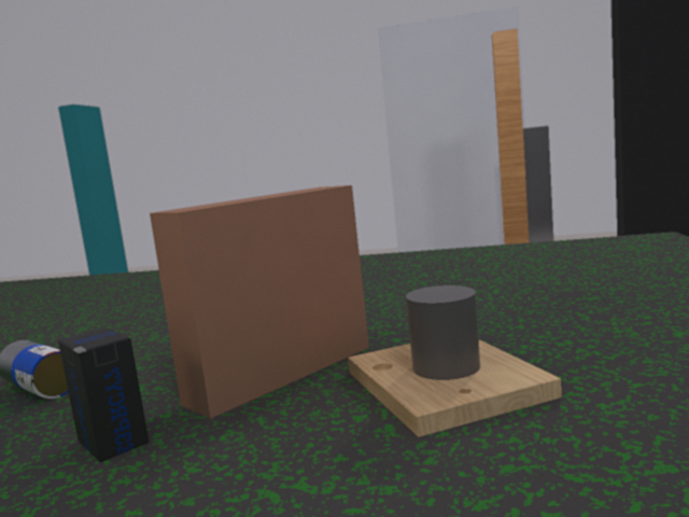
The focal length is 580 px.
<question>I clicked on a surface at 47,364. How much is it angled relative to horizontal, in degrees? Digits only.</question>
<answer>90</answer>
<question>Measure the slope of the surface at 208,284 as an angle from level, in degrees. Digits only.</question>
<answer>90</answer>
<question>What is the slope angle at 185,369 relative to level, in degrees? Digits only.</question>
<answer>90</answer>
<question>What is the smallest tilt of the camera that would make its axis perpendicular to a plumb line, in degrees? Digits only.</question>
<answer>10</answer>
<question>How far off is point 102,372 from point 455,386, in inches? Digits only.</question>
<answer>7</answer>
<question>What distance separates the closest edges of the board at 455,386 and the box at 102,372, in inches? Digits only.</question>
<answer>5</answer>
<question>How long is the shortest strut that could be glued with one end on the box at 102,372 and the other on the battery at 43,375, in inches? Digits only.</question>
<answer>3</answer>
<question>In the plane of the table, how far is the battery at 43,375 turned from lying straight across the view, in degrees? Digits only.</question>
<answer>40</answer>
